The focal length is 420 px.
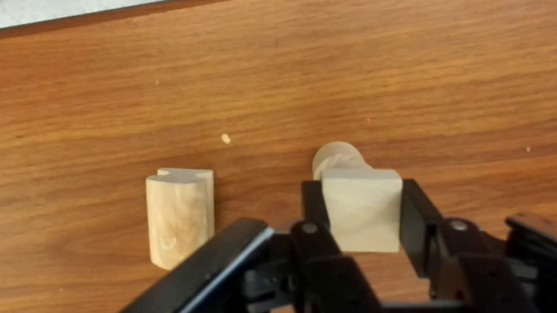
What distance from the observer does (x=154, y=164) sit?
0.809 ft

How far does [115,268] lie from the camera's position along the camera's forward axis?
0.862 feet

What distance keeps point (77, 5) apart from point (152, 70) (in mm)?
879

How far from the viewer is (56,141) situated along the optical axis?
0.812 ft

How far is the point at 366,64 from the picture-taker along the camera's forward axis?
0.23 m

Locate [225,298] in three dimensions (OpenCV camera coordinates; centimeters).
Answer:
(-1.2, 3.4, 10.0)

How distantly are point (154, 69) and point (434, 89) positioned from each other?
152 millimetres

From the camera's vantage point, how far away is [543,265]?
110mm

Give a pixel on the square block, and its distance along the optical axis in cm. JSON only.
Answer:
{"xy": [362, 212], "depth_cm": 16.1}

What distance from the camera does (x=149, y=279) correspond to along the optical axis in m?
0.26

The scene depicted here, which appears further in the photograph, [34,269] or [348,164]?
[34,269]

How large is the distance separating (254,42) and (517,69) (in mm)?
141

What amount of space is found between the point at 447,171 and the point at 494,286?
154 mm

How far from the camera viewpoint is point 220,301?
0.321 feet

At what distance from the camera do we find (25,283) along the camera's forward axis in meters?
0.27

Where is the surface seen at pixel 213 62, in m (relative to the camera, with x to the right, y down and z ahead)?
(-0.035, -0.051, 0.232)

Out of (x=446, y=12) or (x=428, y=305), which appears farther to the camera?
(x=446, y=12)

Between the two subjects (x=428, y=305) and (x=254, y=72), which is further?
(x=254, y=72)
